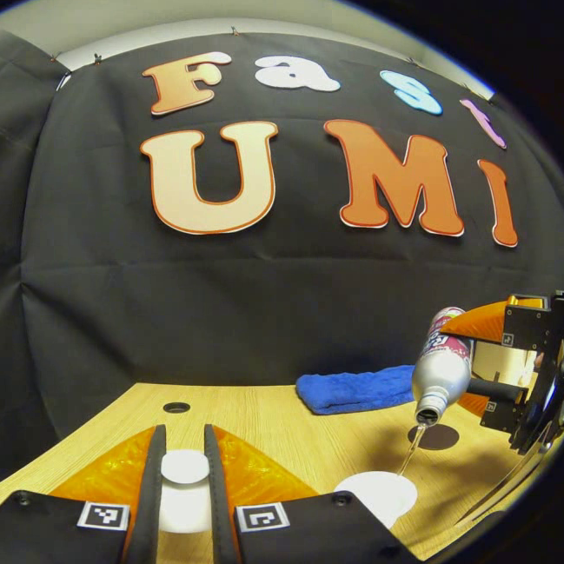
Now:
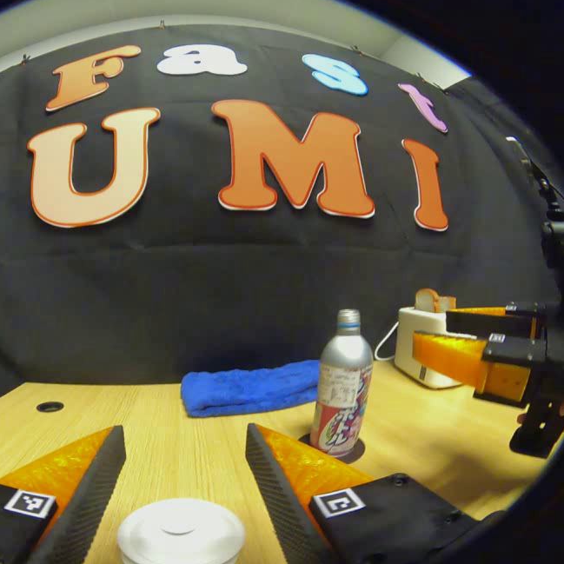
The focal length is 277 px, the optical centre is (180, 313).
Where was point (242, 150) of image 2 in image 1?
[356, 170]
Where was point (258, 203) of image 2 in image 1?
[373, 222]
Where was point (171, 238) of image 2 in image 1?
[298, 250]
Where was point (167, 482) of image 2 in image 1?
[318, 472]
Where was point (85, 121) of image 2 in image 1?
[200, 129]
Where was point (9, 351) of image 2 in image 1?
[125, 352]
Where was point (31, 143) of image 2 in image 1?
[145, 147]
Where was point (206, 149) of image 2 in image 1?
[321, 165]
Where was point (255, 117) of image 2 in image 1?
[363, 138]
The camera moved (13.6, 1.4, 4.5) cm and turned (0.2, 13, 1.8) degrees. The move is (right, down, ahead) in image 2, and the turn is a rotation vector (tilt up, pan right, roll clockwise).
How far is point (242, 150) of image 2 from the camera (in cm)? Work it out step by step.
In image 1: (356, 170)
Lens distortion: too large to triangulate
Depth by eye ≈ 48.8 cm
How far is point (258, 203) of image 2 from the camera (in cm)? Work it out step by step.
In image 1: (373, 222)
Lens distortion: too large to triangulate
Depth by eye ≈ 50.7 cm
